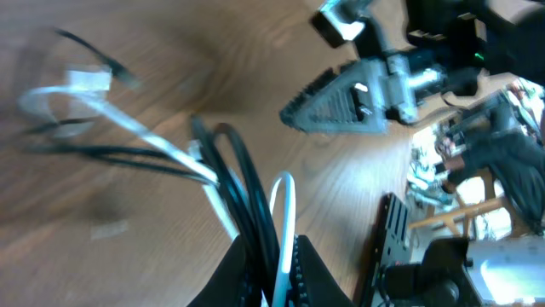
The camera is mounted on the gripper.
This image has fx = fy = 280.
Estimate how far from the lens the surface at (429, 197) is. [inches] roughly 77.3 in
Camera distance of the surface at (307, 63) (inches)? roughly 26.2 in
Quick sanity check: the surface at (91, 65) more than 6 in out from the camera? yes
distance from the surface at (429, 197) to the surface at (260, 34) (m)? roughly 1.865 m
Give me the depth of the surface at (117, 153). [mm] roughly 327 mm
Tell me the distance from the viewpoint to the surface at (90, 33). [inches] roughly 14.6 in
